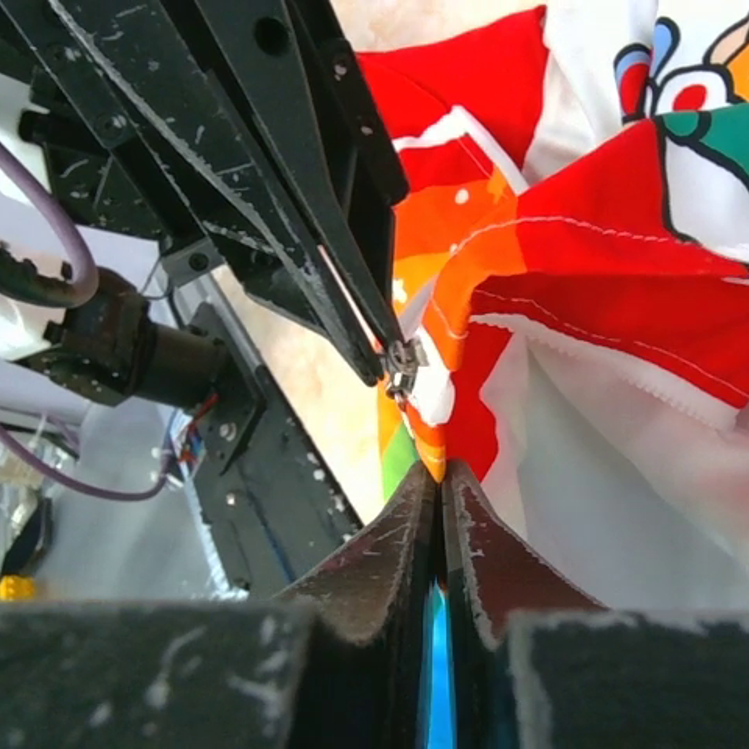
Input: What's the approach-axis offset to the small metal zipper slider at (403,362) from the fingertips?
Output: 18 millimeters
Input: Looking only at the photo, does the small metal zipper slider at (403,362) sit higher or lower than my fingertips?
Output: higher
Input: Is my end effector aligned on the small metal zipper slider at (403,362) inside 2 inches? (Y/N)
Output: Y
